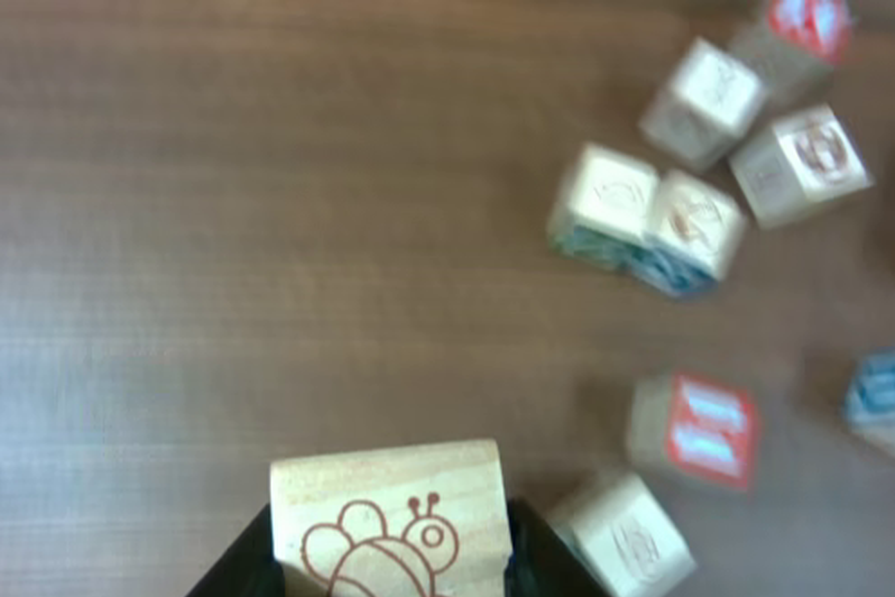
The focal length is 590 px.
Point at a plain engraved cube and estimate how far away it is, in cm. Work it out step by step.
Location: (708, 105)
Endpoints: (667, 83), (744, 134)
Span in the image = √((744 − 667)² + (134 − 83)²) = 92 px
Real span ≈ 3.7 cm
Distance from the camera = focal length × real span / span in the image = 590 × 3.7 / 92 = 23.7 cm
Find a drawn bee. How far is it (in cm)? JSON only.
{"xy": [378, 569], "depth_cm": 6.9}
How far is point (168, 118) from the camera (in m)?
0.253
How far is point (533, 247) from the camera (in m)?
0.251
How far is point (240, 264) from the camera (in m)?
0.240
